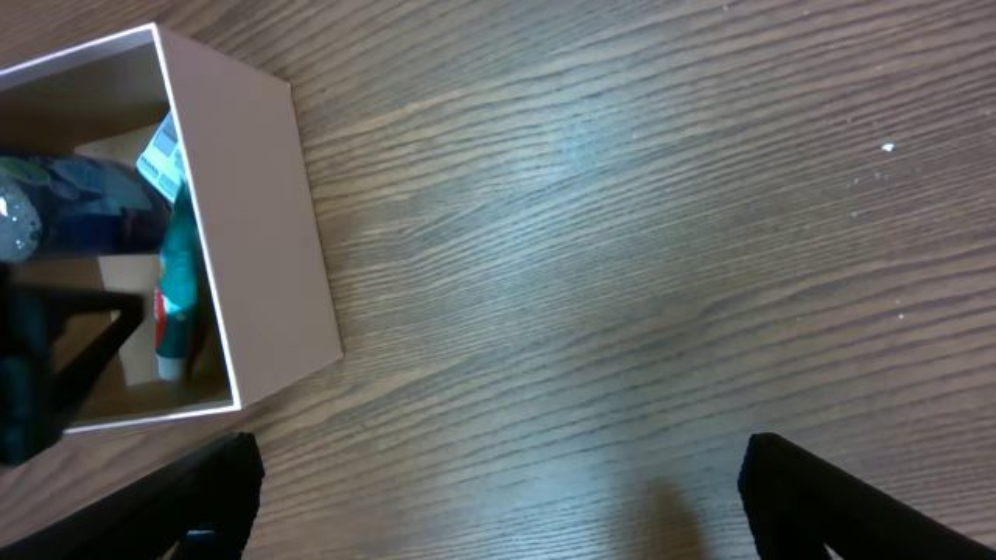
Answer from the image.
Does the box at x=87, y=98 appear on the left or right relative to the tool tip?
left
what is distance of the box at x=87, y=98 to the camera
roughly 11.5 in
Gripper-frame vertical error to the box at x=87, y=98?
up: 1.8 in
